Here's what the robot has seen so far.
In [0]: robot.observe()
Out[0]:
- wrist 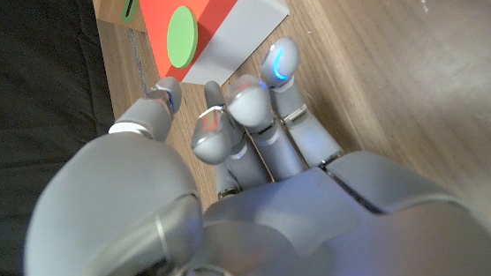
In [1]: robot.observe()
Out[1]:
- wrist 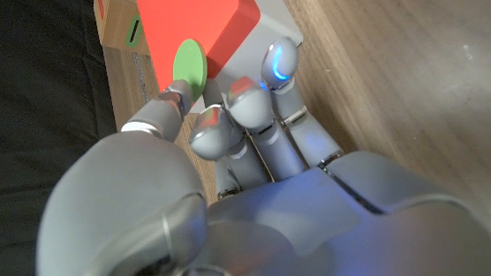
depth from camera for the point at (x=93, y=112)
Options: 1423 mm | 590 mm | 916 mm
590 mm
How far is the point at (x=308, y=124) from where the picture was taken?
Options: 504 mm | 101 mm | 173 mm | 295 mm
101 mm
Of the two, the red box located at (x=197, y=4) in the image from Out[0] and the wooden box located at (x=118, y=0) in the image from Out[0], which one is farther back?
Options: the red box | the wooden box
the wooden box
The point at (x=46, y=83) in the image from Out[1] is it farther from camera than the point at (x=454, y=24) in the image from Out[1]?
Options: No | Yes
Yes
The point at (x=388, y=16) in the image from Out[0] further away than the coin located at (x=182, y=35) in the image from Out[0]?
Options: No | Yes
No
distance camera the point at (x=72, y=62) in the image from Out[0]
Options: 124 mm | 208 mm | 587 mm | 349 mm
587 mm
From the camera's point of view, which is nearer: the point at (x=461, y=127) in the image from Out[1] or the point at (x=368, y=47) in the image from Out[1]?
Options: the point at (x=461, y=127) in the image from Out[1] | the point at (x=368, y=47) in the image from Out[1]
the point at (x=461, y=127) in the image from Out[1]
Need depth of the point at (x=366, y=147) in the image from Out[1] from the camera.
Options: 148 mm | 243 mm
148 mm
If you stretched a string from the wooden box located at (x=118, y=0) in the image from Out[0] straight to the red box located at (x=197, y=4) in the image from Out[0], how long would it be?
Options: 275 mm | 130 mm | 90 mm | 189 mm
275 mm
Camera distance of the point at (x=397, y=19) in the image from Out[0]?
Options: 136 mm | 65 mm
136 mm
